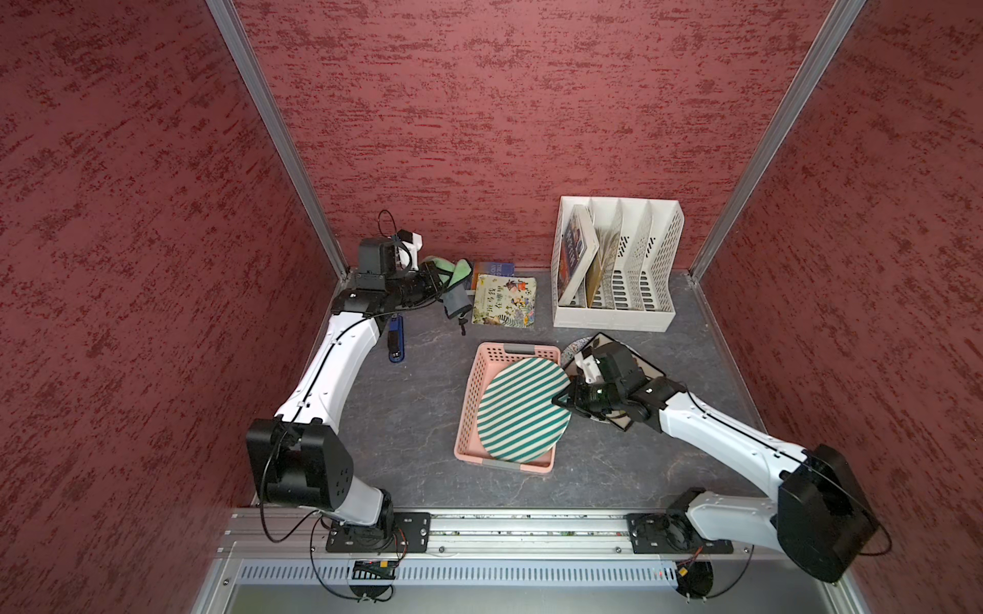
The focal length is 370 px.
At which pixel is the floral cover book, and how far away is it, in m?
(499, 300), 1.130 m
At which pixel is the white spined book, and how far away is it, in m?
(581, 246), 0.951 m
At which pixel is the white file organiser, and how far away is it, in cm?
(615, 263), 104.7 cm
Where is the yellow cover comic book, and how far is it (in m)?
(602, 266), 0.921 m
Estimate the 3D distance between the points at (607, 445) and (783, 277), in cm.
58.7
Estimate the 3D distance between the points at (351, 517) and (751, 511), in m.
0.59
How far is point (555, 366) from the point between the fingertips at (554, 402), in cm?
8.8
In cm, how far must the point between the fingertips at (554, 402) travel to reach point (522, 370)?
13.1
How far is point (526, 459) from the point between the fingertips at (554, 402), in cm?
13.4
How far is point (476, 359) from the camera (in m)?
0.93
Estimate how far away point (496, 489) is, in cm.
81.2
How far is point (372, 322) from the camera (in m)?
0.56
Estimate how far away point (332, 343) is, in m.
0.51
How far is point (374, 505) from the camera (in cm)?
63.1
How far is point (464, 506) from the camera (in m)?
0.79
